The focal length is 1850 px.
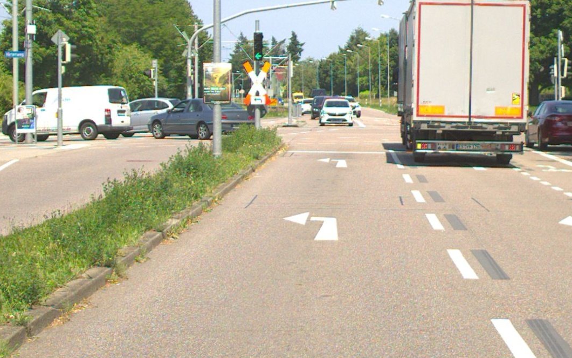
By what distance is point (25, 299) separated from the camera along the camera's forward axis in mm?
12136

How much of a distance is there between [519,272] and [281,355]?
5.71 metres

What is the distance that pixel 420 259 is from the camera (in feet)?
58.1

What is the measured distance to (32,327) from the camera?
11420 millimetres

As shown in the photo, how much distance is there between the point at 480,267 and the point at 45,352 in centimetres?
666

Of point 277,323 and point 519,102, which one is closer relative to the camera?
point 277,323

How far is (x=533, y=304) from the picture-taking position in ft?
45.9

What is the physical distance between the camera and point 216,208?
24.2 m

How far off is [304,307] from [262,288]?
1.48 metres

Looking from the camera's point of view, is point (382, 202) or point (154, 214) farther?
point (382, 202)

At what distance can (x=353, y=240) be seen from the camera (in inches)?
789

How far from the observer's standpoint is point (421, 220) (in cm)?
2336

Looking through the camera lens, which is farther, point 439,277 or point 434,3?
point 434,3

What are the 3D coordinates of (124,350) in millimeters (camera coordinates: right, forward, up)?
(-970, 11168, -1022)

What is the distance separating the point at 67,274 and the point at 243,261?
3.49 meters

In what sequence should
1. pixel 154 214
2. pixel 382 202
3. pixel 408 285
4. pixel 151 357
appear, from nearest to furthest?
pixel 151 357
pixel 408 285
pixel 154 214
pixel 382 202

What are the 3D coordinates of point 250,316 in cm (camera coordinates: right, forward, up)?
(-25, 1295, -96)

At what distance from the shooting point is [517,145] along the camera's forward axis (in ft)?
132

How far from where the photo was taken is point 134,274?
1543 cm

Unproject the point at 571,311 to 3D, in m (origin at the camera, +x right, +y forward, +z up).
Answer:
(2.09, 13.52, -0.96)

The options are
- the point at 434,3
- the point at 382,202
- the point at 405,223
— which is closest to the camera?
the point at 405,223

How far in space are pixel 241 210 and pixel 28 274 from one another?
10911mm

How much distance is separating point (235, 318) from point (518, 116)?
1090 inches
